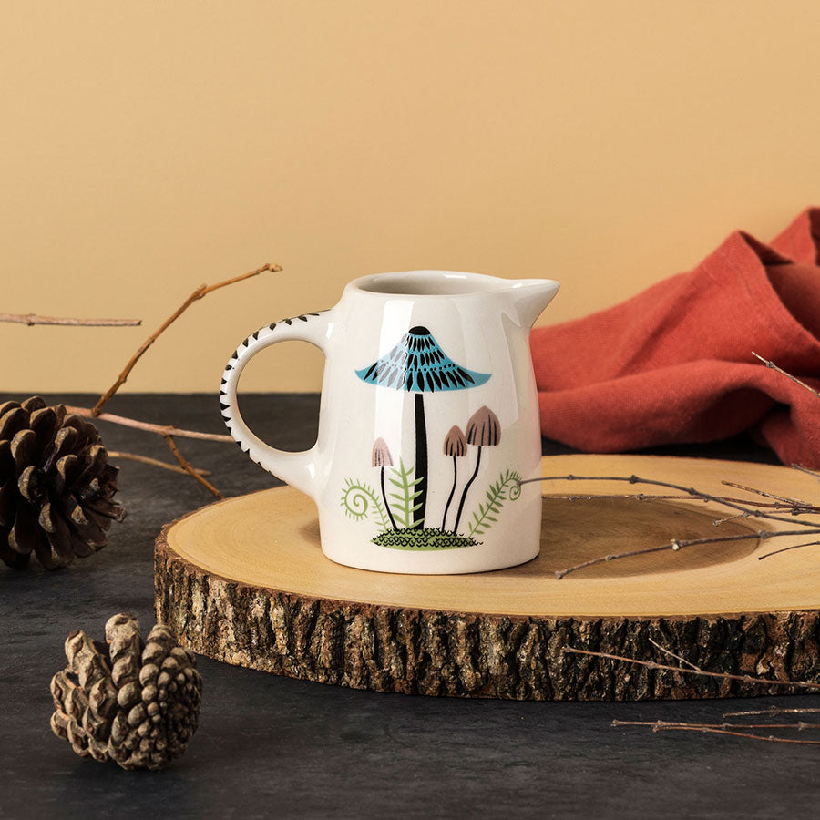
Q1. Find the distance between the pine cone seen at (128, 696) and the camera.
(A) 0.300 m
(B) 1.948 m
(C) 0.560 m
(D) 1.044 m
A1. (C) 0.560 m

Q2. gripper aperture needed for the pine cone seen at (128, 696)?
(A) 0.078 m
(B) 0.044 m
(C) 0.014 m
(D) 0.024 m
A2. (B) 0.044 m

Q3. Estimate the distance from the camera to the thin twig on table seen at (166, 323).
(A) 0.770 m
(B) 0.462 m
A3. (A) 0.770 m

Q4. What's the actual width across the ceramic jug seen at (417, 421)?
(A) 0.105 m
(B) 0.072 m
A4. (A) 0.105 m

